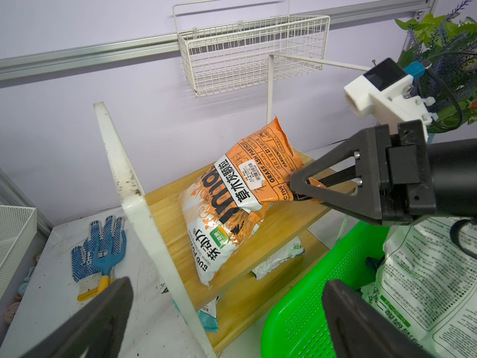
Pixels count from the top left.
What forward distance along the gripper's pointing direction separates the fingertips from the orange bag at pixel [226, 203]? That'd be 121 millimeters.
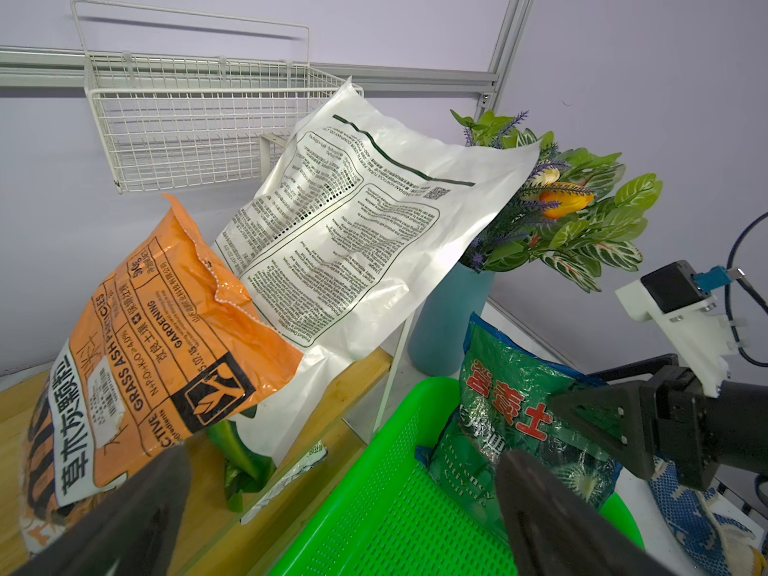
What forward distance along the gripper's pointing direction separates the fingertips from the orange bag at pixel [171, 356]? That'd be 66 millimeters.
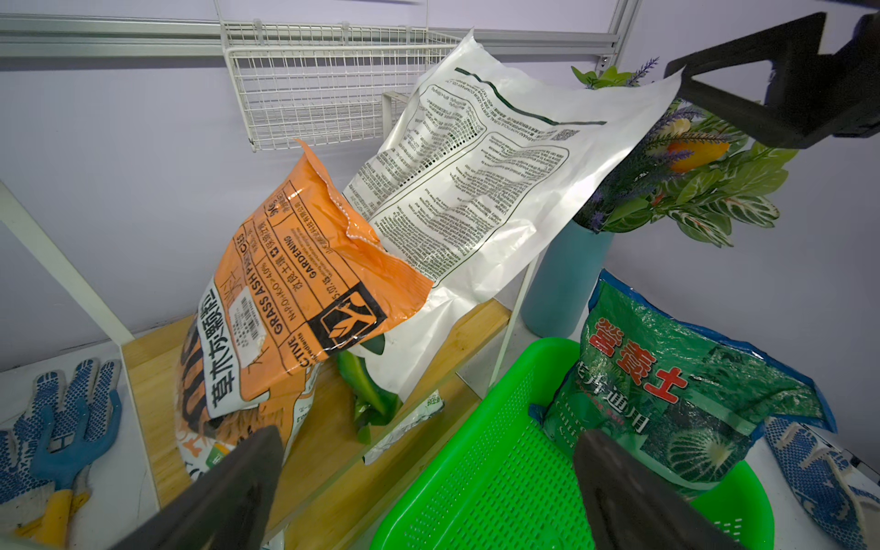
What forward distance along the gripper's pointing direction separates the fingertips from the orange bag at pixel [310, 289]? That'd be 76 millimeters.
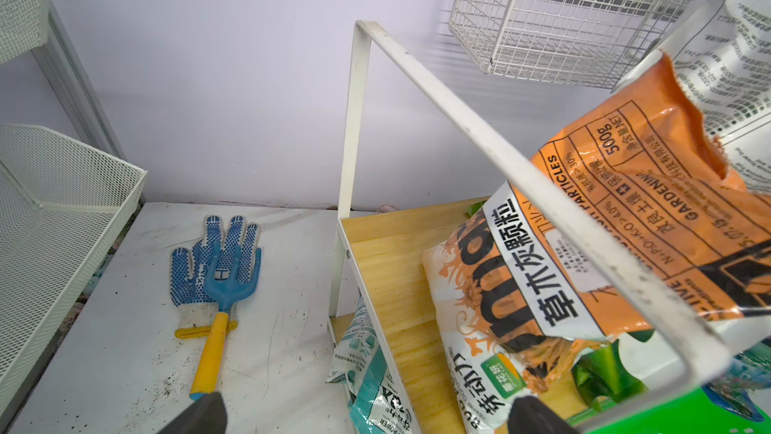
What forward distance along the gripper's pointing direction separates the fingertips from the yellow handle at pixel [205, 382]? That'd be 180 millimeters.
